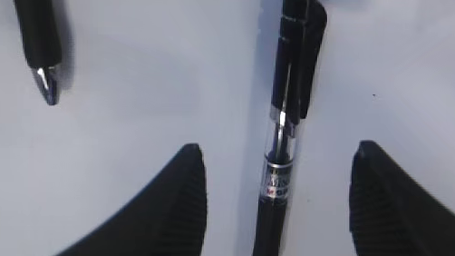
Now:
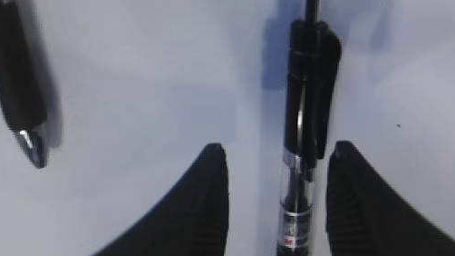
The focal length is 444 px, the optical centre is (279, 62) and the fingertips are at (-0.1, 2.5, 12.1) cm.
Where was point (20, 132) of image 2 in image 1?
[38, 70]
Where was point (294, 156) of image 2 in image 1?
[279, 112]
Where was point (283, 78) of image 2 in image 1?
[275, 41]
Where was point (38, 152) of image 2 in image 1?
[52, 93]
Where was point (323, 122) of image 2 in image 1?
[307, 84]
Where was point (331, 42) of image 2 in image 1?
[318, 12]
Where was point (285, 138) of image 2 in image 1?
[272, 96]
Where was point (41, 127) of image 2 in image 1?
[56, 69]
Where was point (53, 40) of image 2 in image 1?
out of view
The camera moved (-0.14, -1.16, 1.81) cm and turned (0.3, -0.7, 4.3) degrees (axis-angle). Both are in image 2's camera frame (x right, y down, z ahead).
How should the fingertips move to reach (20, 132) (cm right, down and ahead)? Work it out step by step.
In image 1: (38, 70)
Lens distortion: small
Corrected for the turn = (38, 70) rotated by (-0.3, 0.7, -4.3) degrees = (46, 90)
Shift in y = 90 − 132 = -42 px
Pixels from centre = 90 − 62 = 28 px
Depth = (focal length × move down − pixels from centre × move ahead) / shift = (444 × (-1.16) − 28 × 1.81) / (-42) = (-515.04 − 50.68) / (-42) = -565.72 / (-42) = 13.5 cm
Right of the camera = (x − centre x) × depth / focal length = (20 − 279) × 13.5 / 444 = -7.9 cm
Down from the camera = (y − centre y) × depth / focal length = (132 − 62) × 13.5 / 444 = 2.1 cm
Offset = (right, down, depth) − fingertips = (-7.9, 2.1, 13.5) − (-0.1, 2.5, 12.1) = (-7.8, -0.4, 1.4) cm
If I closed now, would that point be between the fingertips? no
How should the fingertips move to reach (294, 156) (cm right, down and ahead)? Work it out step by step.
In image 1: (279, 112)
Lens distortion: small
Corrected for the turn = (279, 112) rotated by (-0.3, 0.7, -4.3) degrees = (288, 114)
Shift in y = 114 − 156 = -42 px
Pixels from centre = 114 − 62 = 52 px
Depth = (focal length × move down − pixels from centre × move ahead) / shift = (444 × (-1.16) − 52 × 1.81) / (-42) = (-515.04 − 94.12) / (-42) = -609.16 / (-42) = 14.5 cm
Right of the camera = (x − centre x) × depth / focal length = (294 − 279) × 14.5 / 444 = 0.5 cm
Down from the camera = (y − centre y) × depth / focal length = (156 − 62) × 14.5 / 444 = 3.1 cm
Offset = (right, down, depth) − fingertips = (0.5, 3.1, 14.5) − (-0.1, 2.5, 12.1) = (0.6, 0.6, 2.4) cm
If I closed now, would that point be between the fingertips? no
